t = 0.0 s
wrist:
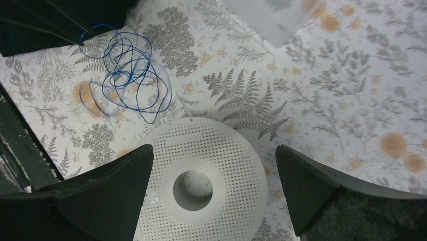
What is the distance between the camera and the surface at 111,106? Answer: About 14.9 inches.
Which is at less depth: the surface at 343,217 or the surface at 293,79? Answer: The surface at 343,217.
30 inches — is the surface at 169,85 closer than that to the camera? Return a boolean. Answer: True
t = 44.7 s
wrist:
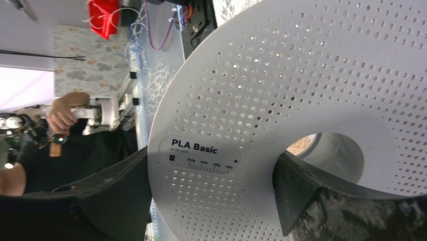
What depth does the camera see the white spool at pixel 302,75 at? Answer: About 4.0 inches.
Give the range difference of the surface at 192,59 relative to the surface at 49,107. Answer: About -33.4 inches.
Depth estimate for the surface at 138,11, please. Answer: About 30.3 inches.
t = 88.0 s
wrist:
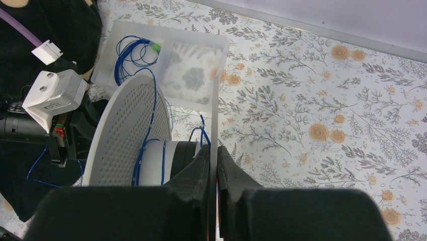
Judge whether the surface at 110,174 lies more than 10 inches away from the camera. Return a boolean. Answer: False
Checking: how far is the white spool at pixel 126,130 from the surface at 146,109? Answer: About 1.4 inches.
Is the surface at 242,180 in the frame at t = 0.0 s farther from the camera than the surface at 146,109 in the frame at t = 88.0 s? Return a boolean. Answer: True
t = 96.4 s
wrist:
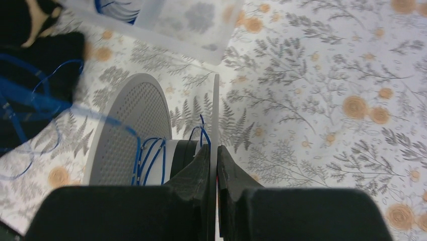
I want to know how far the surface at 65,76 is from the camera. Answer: About 14.9 inches.
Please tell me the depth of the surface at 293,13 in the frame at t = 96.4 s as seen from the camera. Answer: About 15.2 inches.
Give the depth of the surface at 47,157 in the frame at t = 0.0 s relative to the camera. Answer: About 15.0 inches.
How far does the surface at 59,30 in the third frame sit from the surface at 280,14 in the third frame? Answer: About 20.4 inches.
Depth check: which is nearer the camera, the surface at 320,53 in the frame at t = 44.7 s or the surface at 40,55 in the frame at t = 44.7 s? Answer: The surface at 320,53 in the frame at t = 44.7 s.
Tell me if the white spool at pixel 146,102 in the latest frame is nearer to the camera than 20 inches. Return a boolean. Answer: True
